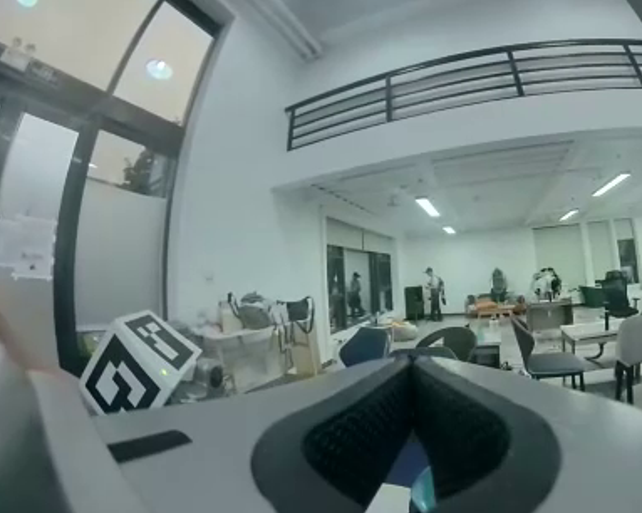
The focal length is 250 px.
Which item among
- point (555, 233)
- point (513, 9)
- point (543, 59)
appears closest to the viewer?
point (543, 59)

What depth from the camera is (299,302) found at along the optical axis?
299.3 centimetres

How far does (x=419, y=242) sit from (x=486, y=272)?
2078 millimetres

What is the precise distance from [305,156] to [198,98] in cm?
157.5

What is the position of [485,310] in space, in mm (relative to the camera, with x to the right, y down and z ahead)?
(4127, 1536, 5592)

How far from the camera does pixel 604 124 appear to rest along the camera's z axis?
1210mm

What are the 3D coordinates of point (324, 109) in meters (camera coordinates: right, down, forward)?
(-0.055, -2.134, 3.463)

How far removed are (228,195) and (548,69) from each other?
413.5 centimetres

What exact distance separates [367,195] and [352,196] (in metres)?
0.303

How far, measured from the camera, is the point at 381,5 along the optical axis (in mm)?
2800

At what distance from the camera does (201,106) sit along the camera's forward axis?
280.3cm

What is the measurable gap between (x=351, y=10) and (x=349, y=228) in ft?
14.016

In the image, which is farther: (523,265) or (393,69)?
(523,265)

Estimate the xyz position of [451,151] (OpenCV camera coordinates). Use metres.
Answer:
(1.312, -1.106, 2.253)

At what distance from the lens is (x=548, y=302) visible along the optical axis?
350.1 centimetres

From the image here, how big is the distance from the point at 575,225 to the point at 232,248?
25.802 ft

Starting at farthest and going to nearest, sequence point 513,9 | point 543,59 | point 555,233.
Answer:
1. point 555,233
2. point 513,9
3. point 543,59

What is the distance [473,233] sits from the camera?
5945 millimetres

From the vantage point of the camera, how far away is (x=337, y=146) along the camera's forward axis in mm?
3056

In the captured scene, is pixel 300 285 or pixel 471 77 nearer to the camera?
pixel 471 77

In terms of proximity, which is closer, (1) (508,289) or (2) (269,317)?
(2) (269,317)

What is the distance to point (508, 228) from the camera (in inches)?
212.19

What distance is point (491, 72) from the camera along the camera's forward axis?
2054 millimetres
